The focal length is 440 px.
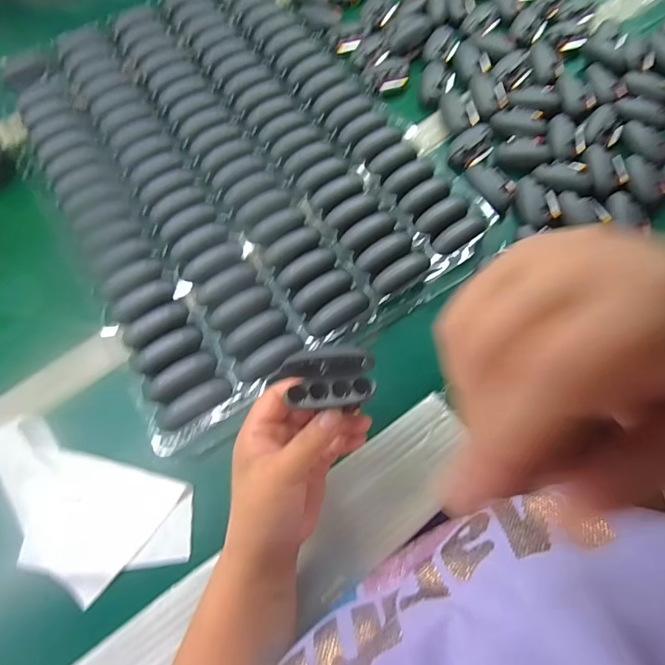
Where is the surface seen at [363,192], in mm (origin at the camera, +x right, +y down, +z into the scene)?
(38, -158, 473)

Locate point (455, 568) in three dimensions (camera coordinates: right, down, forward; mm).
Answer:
(77, 140, 267)

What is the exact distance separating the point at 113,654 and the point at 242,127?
0.522m

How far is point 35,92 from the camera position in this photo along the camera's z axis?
58.9 centimetres

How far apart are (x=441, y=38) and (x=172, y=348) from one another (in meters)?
0.507

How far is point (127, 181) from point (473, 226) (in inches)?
15.36

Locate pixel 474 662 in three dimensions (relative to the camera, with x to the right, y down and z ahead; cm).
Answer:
(7.3, 16.1, 22.2)

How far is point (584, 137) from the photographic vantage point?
18.06 inches

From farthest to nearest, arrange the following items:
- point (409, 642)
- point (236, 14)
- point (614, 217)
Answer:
point (236, 14) > point (614, 217) > point (409, 642)

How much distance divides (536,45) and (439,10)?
138 millimetres

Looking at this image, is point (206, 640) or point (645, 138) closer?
point (206, 640)

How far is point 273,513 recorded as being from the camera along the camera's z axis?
32.0 cm

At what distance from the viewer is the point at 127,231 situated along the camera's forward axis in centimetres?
49.6

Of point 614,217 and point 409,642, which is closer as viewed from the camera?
point 409,642

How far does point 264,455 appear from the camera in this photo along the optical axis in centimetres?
33.7

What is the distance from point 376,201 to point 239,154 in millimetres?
178

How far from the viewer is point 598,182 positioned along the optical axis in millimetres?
443

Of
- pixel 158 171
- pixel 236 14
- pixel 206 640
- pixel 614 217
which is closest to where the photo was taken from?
pixel 206 640

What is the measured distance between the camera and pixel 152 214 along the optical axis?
504mm

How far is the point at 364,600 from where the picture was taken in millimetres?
310

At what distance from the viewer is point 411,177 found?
0.466 m

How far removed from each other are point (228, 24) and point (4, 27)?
1.189 ft

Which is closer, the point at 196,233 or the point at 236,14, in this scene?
the point at 196,233
